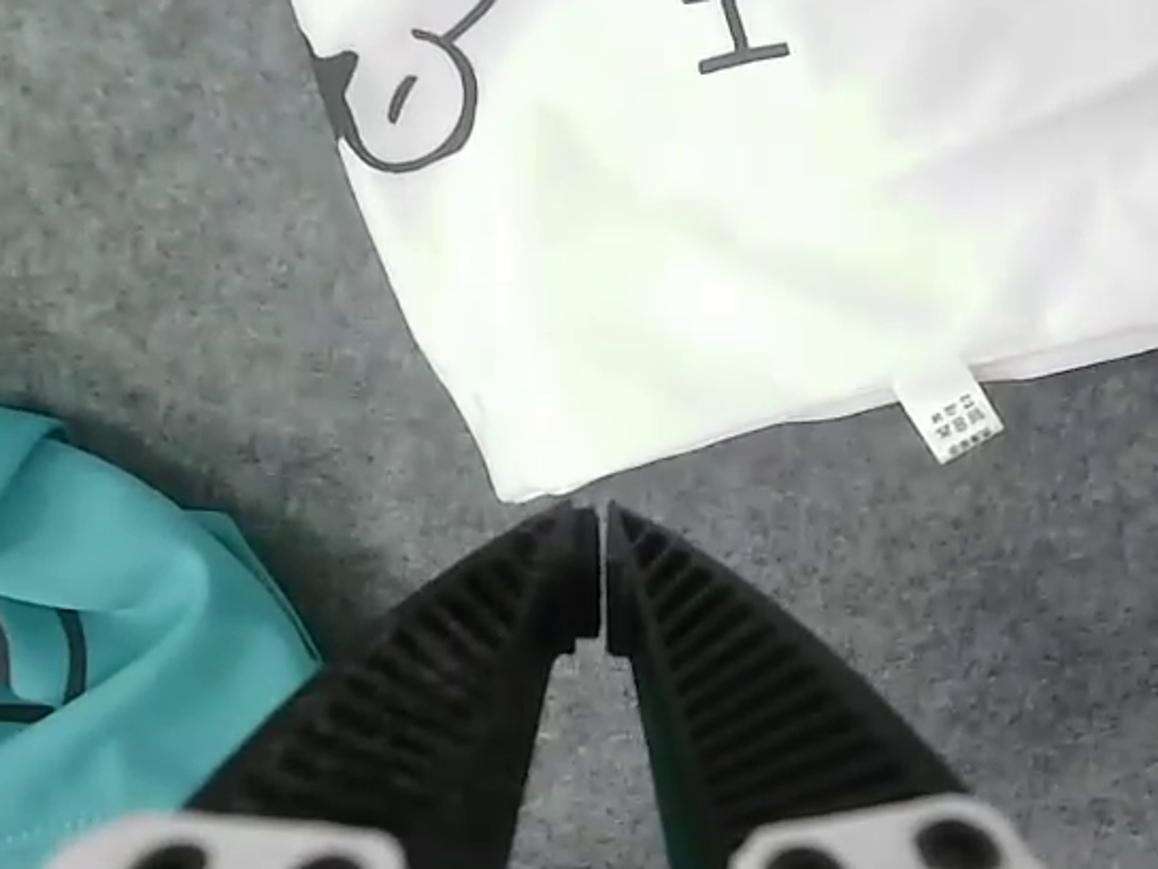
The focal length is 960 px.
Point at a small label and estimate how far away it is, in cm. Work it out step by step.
Location: (956, 416)
Opposite edges: (922, 362), (971, 448)
Size in the image = sqrt((971 - 922)^2 + (448 - 362)^2) = 99 px
Real size: about 1.8 cm
Depth = focal length * real size / size in the image = 960 * 1.8 / 99 = 17.5 cm
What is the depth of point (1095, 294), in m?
0.180
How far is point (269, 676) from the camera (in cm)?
21.1
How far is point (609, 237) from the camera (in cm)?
19.4
